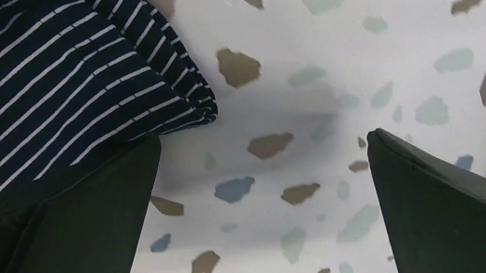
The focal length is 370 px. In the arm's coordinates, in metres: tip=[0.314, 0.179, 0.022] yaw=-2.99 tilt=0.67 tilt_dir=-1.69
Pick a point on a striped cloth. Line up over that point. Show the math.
Striped cloth: pixel (72, 67)
Where the gripper would land: (254, 127)
Error right in the image ≈ -0.066 m
Error up in the image ≈ 0.031 m
Image right, in the arm's axes = (cos(yaw), sin(yaw)) = (cos(-2.99), sin(-2.99)) = (-0.989, -0.151)
Image up, in the arm's axes = (-sin(yaw), cos(yaw)) = (0.151, -0.989)
Move = error right × image right + error up × image up = -0.066 × (-0.989, -0.151) + 0.031 × (0.151, -0.989) = (0.070, -0.021) m
New position = tip + move = (0.314, 0.179) + (0.070, -0.021) = (0.384, 0.158) m
Distance to move = √(0.070² + (-0.021)²) = 0.073 m
Lined up already (within 0.02 m)? 0.073 ≥ 0.02, so no
